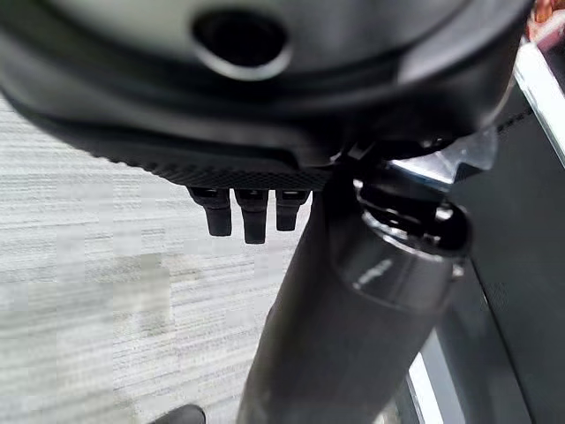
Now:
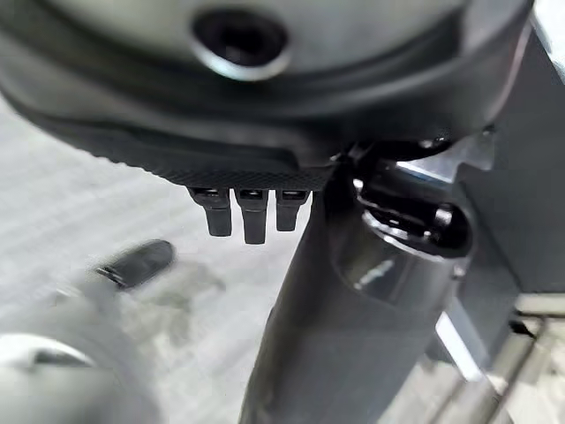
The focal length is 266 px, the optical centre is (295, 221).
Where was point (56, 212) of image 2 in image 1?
[117, 372]
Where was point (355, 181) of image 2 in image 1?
moved
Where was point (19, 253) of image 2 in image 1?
[67, 411]
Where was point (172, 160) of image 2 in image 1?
on the gripper
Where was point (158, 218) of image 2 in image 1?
[204, 393]
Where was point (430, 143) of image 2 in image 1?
on the gripper
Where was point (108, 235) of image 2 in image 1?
[153, 406]
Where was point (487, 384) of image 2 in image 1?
out of view
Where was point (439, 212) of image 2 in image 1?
on the gripper
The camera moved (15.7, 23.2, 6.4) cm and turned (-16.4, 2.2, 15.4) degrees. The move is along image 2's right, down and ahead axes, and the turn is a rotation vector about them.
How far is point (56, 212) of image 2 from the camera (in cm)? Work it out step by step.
Same point in image 1: (117, 372)
Lens distortion: small
Corrected for the turn = (117, 372) rotated by (16.4, -2.2, -15.4) degrees = (159, 323)
Disparity in y = 323 - 212 = 111 px
Pixels from centre = 323 - 221 = 102 px
Depth = (focal length · move down - pixels from centre · move ahead) / disparity = (266 · 23.2 - 102 · 6.4) / 111 = (6171.2 - 652.8) / 111 = 5518.4 / 111 = 49.7 cm
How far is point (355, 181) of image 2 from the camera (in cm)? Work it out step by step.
Same point in image 1: it moved, so can't triangulate
Depth by eye ≈ 6.3 cm
